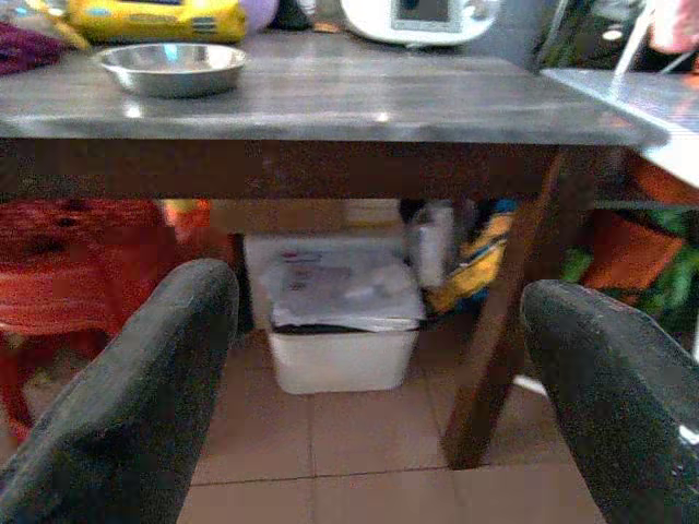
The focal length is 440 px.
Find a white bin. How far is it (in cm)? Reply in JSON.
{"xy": [335, 360], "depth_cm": 97.7}
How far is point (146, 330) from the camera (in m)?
0.07
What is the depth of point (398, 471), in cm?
90.4
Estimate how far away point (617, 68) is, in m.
0.78
